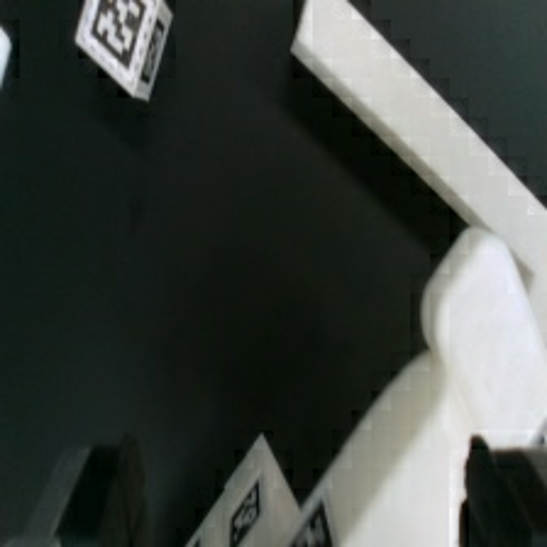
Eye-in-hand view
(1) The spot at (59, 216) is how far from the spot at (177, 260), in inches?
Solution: 2.6 inches.
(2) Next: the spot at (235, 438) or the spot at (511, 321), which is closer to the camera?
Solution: The spot at (511, 321).
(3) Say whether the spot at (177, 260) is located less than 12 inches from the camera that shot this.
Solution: Yes.
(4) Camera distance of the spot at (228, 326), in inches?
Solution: 9.2 inches.
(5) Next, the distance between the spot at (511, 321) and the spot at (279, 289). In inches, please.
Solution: 4.8 inches.
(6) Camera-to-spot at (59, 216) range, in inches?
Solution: 8.7 inches.
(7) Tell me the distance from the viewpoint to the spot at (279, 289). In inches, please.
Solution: 9.2 inches.
